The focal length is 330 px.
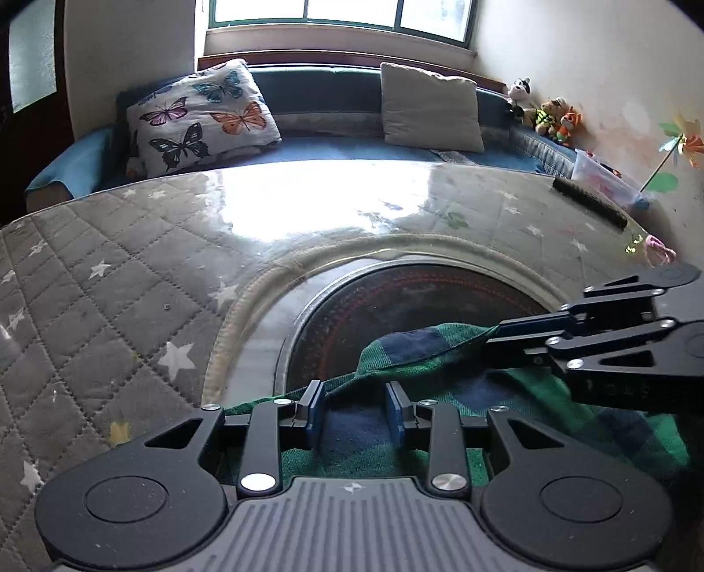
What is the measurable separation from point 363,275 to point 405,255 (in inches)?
1.88

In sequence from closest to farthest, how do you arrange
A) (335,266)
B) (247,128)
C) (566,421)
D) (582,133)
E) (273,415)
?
(273,415)
(566,421)
(335,266)
(247,128)
(582,133)

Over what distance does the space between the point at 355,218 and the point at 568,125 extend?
1928 millimetres

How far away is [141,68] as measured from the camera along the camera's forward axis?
106.1cm

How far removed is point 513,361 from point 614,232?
0.447 meters

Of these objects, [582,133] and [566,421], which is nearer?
[566,421]

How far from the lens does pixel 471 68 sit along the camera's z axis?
2064 millimetres

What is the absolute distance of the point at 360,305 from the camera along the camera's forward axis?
0.747ft

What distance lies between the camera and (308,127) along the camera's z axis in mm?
1471

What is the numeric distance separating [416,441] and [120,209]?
1.239 feet

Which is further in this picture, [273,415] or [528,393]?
[528,393]

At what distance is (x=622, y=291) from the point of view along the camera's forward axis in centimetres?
15.4

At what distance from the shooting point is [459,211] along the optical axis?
0.342 m

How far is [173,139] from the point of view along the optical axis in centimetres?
102.0

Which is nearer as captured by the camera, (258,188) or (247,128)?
(258,188)

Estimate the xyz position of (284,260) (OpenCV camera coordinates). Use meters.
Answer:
(-0.055, -0.038, 0.250)

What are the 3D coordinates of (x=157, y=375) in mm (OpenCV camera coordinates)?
(-117, 39, 167)

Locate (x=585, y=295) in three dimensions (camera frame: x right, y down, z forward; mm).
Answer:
(153, -9, 178)

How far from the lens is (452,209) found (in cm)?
34.2

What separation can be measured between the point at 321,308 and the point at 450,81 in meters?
1.778

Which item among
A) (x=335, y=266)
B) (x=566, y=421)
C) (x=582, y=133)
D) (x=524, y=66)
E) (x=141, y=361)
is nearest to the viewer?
(x=566, y=421)

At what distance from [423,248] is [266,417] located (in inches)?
8.94

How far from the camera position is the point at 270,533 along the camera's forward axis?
4.9 centimetres
